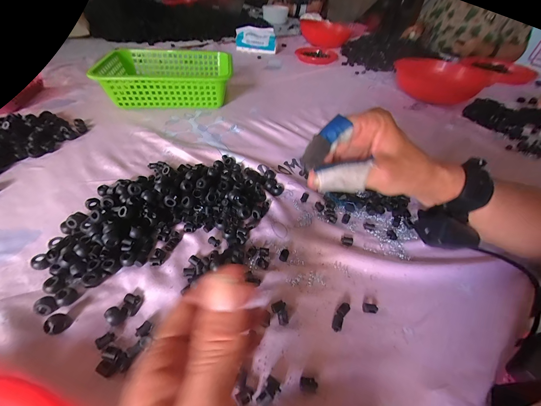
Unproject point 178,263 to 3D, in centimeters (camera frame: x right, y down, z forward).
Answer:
(-10.8, 7.1, 28.4)

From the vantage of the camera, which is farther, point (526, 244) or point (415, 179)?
point (526, 244)

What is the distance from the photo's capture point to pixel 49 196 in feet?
1.146

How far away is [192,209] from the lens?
1.105ft

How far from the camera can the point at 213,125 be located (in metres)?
0.520

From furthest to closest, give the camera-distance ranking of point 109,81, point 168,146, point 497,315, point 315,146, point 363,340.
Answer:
point 109,81
point 168,146
point 497,315
point 363,340
point 315,146

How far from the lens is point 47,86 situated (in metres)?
0.600

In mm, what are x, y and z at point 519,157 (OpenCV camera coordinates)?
(506, -92, 489)

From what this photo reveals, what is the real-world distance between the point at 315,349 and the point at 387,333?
0.076 m

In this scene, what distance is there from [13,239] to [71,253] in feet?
0.333

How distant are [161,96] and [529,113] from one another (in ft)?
2.885

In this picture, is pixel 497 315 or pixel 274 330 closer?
pixel 274 330

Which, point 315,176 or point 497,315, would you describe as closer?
point 315,176

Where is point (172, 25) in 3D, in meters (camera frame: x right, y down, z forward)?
(-0.410, -0.739, 1.005)

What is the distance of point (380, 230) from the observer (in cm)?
33.3

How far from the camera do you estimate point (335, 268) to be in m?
0.291

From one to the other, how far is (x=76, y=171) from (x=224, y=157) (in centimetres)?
23.6

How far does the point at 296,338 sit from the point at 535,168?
59.6cm

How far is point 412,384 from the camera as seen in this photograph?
0.209m

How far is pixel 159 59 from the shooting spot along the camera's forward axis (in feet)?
2.057

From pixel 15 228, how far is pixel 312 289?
1.244ft

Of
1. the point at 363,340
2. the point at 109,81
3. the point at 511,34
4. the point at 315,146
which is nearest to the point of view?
the point at 315,146

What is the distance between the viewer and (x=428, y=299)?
0.272 metres
